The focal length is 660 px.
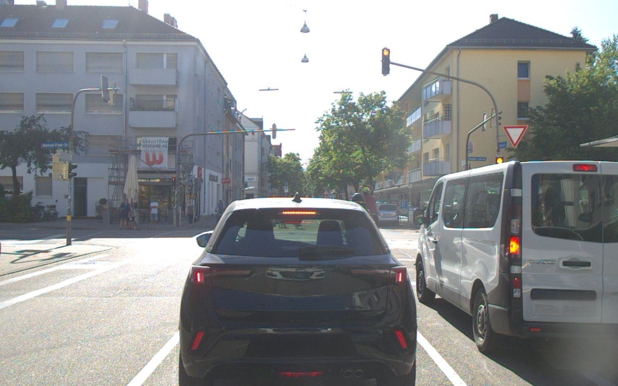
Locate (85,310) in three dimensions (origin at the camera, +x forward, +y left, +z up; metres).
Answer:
(9.37, 3.17, -1.60)

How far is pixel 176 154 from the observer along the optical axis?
150 feet

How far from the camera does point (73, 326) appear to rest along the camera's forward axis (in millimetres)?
8227

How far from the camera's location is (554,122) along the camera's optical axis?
47.1 metres

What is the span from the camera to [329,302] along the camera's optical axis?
4.52 metres

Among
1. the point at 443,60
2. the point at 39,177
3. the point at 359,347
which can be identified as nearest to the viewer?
the point at 359,347

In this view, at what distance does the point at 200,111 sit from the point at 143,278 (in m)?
37.5

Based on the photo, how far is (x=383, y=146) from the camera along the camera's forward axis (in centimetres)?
5675

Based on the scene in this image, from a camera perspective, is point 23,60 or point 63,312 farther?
point 23,60

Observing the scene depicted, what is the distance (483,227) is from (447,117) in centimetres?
4444

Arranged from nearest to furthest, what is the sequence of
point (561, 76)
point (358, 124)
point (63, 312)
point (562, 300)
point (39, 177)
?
point (562, 300), point (63, 312), point (39, 177), point (561, 76), point (358, 124)

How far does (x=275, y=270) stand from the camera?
4466 millimetres

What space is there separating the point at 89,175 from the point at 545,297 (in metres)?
44.3

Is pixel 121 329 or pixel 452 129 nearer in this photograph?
pixel 121 329

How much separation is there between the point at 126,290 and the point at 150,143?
1339 inches

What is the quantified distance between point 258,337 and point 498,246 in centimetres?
310

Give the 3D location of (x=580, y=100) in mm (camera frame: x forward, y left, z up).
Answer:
(39368, -16257, 5282)

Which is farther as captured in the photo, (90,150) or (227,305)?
(90,150)

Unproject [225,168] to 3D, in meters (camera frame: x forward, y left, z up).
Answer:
(66.66, 8.40, 2.37)

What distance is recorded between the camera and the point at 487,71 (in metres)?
47.1

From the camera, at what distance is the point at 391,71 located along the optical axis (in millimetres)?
22117

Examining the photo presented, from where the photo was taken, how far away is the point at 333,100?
190 feet

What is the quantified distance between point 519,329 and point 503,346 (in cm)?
57
